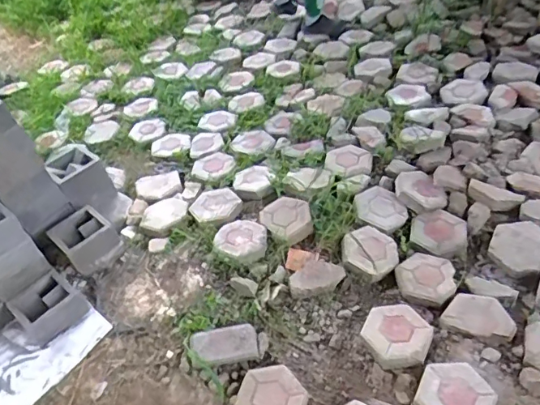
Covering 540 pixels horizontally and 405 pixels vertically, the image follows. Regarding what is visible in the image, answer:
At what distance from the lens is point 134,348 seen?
160.2cm

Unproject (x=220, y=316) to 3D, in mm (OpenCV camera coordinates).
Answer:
(-164, 375, 1595)

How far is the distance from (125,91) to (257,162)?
3.499 feet

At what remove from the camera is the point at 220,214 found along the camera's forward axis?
6.277 ft

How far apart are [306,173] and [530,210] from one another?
0.892 metres

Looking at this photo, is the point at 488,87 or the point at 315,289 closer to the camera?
the point at 315,289

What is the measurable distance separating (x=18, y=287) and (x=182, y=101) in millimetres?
1261

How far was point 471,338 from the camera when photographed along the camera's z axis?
5.041 ft

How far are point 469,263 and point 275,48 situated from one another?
1.642 meters

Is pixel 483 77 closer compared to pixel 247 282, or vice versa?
pixel 247 282

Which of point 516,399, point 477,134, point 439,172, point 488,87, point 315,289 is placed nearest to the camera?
point 516,399

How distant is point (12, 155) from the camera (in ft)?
5.681

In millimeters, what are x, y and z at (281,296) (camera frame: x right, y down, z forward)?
(40, 325, 1664)

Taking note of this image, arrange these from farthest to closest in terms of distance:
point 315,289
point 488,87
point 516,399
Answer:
point 488,87 → point 315,289 → point 516,399

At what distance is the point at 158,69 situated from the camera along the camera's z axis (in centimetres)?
277.6

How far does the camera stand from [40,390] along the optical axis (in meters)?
1.543

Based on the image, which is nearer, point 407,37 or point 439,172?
point 439,172

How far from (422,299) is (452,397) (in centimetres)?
36.6

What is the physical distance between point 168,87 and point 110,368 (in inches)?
62.09

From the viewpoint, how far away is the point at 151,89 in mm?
2676

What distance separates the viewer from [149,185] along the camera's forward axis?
7.004 feet

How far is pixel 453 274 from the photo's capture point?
1.704 metres

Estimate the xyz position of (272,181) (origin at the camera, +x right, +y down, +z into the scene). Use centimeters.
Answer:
(0.8, -8.8, 198.2)
